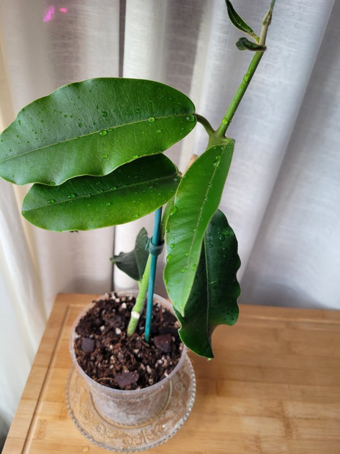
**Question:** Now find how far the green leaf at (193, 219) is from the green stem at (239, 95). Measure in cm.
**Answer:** They're about 11.4 centimeters apart.

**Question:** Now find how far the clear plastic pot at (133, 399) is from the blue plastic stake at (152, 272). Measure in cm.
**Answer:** They're about 14.6 centimeters apart.

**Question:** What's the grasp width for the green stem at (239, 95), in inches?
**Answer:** Just about 0.3 inches.

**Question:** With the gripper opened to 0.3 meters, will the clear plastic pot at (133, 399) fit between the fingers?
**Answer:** yes

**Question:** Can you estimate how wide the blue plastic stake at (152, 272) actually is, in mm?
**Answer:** About 5 millimeters, judging by the image.

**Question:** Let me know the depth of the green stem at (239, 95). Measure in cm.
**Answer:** 37.8 centimeters.

